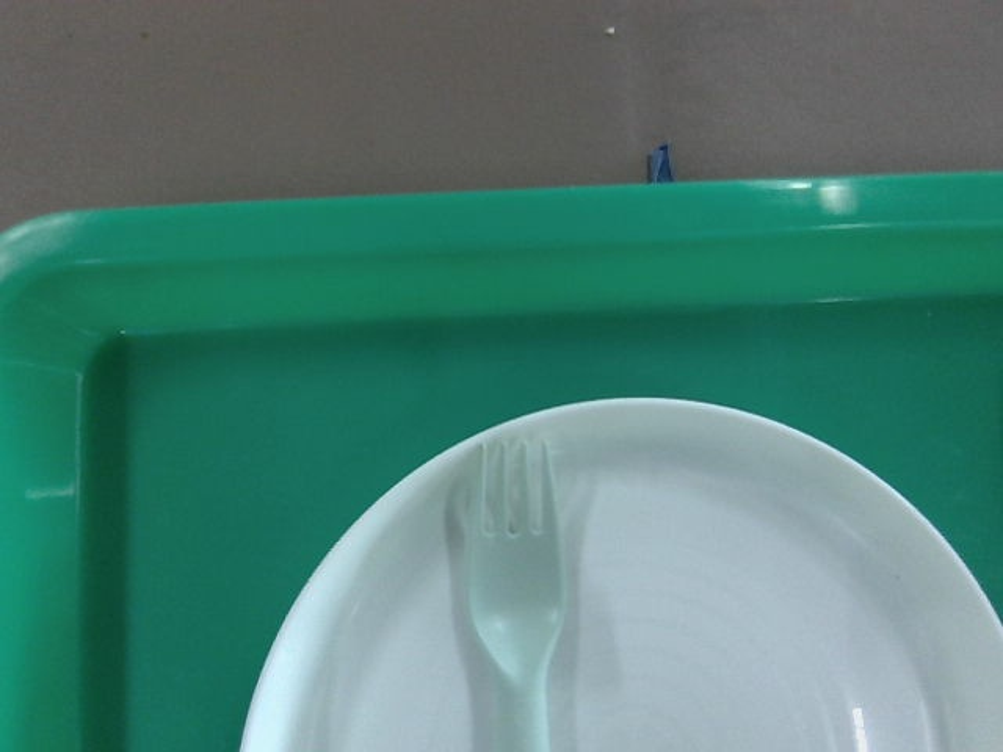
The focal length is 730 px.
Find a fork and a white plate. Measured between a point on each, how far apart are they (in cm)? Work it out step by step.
Fork: at (517, 602), depth ≈ 18.3 cm
White plate: at (768, 602), depth ≈ 18.6 cm
Difference in the image plane ≈ 6.4 cm
Depth difference = 18.6 − 18.3 = 0.3 cm
Straight-line distance = √(difference in the image plane² + depth difference²) = √(6.4² + 0.3²) = 6.4 cm
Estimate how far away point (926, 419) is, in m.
0.199
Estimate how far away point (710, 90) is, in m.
0.210
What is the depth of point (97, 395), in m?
0.191
